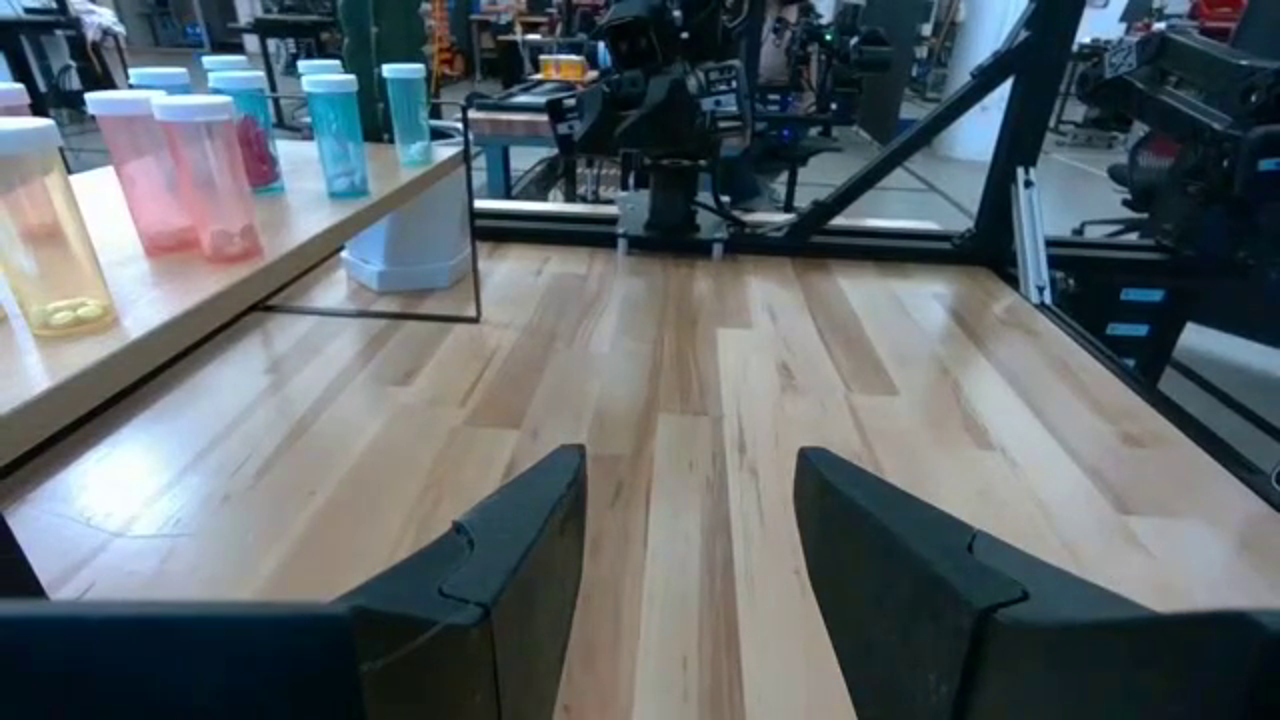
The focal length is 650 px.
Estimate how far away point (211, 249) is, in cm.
25.8
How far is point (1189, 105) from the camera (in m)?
0.712
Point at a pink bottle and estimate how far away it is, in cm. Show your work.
Location: (193, 117)
Opposite edges: (190, 95), (223, 260)
Size in pixels = sqrt((223 - 190)^2 + (260 - 95)^2) = 168 px
Real size ≈ 6.2 cm
Distance = focal length * real size / size in pixels = 650 * 6.2 / 168 = 24.0 cm
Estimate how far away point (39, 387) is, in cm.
17.2
